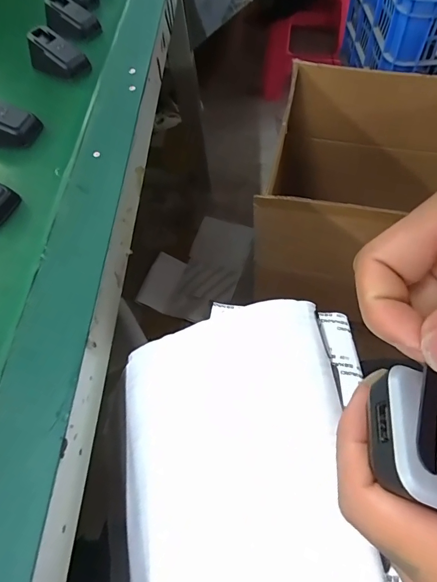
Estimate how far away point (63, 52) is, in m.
0.45
